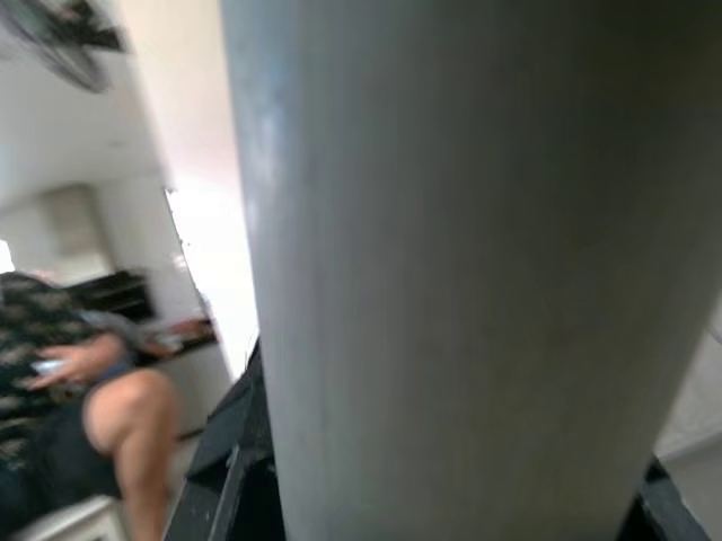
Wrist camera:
From the viewpoint of this photo, point (351, 70) is 3.9 centimeters away.
Point (377, 159) is at a depth of 4.1 centimeters.
By my estimate, point (417, 271) is 4.4 centimeters from the camera.
Looking at point (132, 417) and point (324, 46), what sits nearer the lens is point (324, 46).
